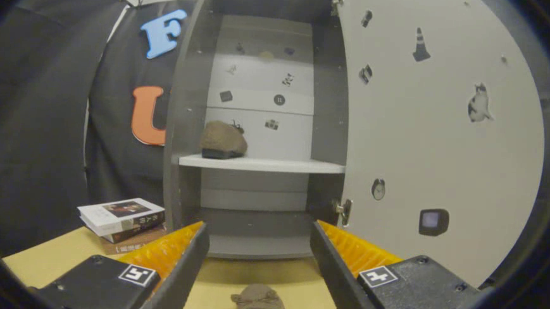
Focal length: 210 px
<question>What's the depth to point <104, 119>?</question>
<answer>Depth: 72.6 centimeters.</answer>
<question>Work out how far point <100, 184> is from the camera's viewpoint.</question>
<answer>Point <100, 184> sits about 72.1 centimeters away.</answer>
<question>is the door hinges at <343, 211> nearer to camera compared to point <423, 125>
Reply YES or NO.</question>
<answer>NO</answer>
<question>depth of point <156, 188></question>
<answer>77.4 centimeters from the camera.</answer>
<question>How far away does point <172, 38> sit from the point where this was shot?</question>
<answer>Approximately 80.0 centimeters.</answer>
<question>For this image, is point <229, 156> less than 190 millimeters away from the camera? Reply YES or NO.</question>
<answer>NO</answer>
